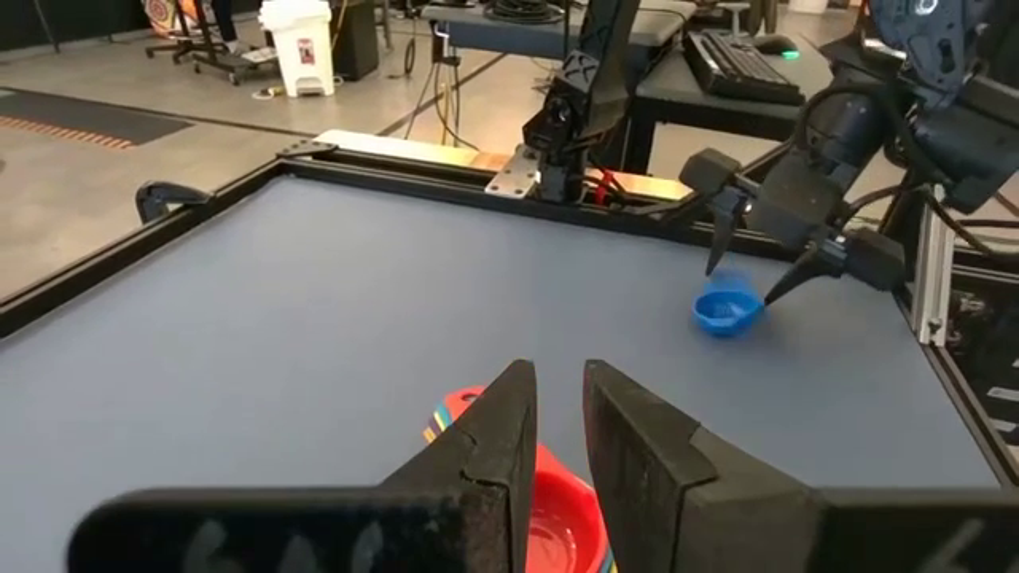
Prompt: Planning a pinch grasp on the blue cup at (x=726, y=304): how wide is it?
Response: Roughly 4.8 centimetres.

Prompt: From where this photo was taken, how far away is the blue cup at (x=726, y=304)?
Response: Roughly 46.4 centimetres.

